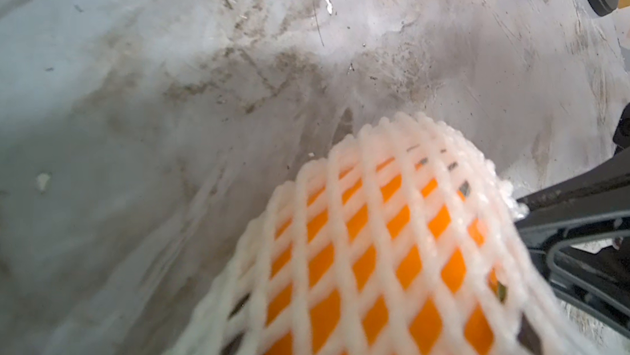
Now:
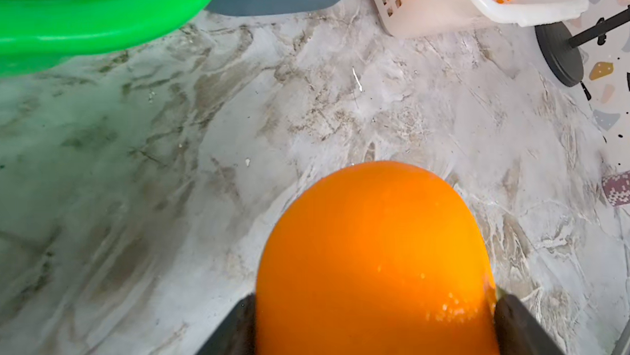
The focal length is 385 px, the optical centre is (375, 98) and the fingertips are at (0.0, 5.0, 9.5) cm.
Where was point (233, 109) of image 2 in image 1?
[4, 45]
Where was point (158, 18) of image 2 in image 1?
out of view
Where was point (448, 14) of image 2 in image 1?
out of view
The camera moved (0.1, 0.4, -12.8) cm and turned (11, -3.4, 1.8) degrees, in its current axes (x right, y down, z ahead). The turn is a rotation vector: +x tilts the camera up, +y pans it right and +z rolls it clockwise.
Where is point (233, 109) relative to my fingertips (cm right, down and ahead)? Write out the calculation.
In image 1: (4, 45)
Lens distortion: small
With the camera's turn undone = (4, 45) rotated by (-11, 3.4, -1.8) degrees = (47, 131)
Shift in x = 47 - 233 = -186 px
Pixels from centre = 47 - 375 = -328 px
Depth = (focal length * move right - pixels from centre * move ahead) / shift = (385 * 0.1 - (-328) * (-12.8)) / (-186) = (38.5 - 4198.4) / (-186) = -4159.9 / (-186) = 22.4 cm
Right of the camera = (x - centre x) * depth / focal length = (233 - 375) * 22.4 / 385 = -8.3 cm
Down from the camera = (y - centre y) * depth / focal length = (109 - 98) * 22.4 / 385 = 0.6 cm
Offset = (right, down, depth) - fingertips = (-8.3, 0.6, 22.4) - (0.0, 5.0, 9.5) = (-8.3, -4.4, 12.9) cm
Between the fingers? no
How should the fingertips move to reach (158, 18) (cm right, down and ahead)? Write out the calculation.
In image 1: out of view, so can't triangulate
Estimated depth ~ 11.5 cm
Right of the camera = (x - centre x) * depth / focal length = (158 - 375) * 11.5 / 385 = -6.5 cm
Down from the camera = (y - centre y) * depth / focal length = (18 - 98) * 11.5 / 385 = -2.4 cm
Offset = (right, down, depth) - fingertips = (-6.5, -2.4, 11.5) - (0.0, 5.0, 9.5) = (-6.5, -7.4, 2.0) cm
Between the fingers? no
